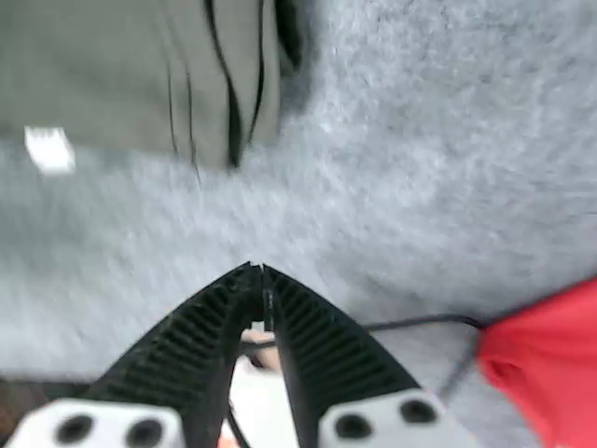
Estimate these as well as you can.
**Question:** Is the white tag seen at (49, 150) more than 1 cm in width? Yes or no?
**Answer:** yes

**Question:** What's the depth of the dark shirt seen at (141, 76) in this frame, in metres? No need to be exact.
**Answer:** I'd say 0.16 m.

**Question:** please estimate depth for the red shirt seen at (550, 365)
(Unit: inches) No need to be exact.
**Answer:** Roughly 8 in from the viewpoint.

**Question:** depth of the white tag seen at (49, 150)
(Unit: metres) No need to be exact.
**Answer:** It's about 0.18 m away.

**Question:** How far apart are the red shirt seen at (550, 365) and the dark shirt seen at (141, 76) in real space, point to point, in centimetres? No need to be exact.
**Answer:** About 23 cm, straight-line.

